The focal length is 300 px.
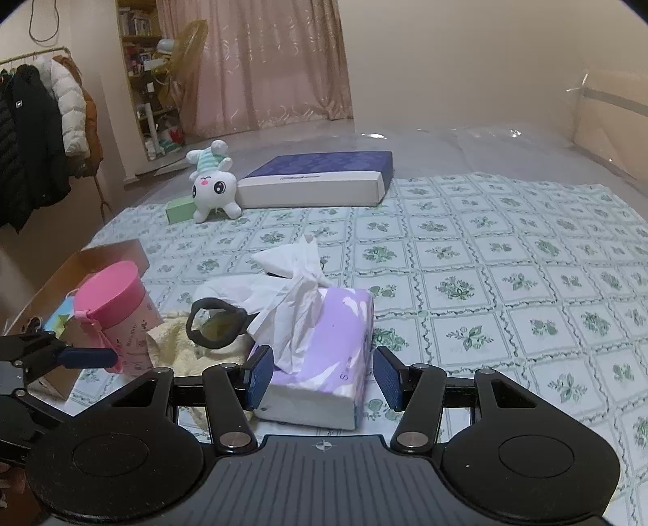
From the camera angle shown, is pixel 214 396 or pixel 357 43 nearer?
pixel 214 396

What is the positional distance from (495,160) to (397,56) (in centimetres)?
72.8

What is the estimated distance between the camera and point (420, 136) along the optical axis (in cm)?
112.2

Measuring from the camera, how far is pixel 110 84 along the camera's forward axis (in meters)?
1.26

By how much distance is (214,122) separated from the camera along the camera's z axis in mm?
2069

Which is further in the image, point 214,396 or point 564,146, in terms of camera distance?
point 564,146

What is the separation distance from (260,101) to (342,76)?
2.108 ft

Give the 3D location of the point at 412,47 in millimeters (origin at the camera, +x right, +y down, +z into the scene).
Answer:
(406, -1057, 1037)

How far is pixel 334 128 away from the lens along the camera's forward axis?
1.55 m

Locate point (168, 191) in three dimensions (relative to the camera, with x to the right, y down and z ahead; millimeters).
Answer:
(-575, -322, 978)

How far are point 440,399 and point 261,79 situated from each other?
92.78 inches

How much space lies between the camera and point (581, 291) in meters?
0.33

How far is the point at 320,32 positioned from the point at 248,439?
2.27 metres

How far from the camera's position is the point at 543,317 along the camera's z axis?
305 millimetres

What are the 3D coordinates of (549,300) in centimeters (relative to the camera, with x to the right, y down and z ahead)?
(30.4, 2.9, 32.4)

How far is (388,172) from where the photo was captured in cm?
70.5

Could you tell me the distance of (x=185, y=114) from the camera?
79.41 inches

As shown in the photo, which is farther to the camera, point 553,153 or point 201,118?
point 201,118

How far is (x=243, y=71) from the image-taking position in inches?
70.83

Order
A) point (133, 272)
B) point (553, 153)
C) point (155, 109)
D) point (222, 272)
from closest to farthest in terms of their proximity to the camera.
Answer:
point (133, 272), point (222, 272), point (553, 153), point (155, 109)

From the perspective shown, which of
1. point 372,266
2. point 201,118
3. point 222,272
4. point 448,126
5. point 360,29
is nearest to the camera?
point 372,266

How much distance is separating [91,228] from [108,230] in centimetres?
105.4

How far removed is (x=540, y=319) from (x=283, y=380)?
313mm
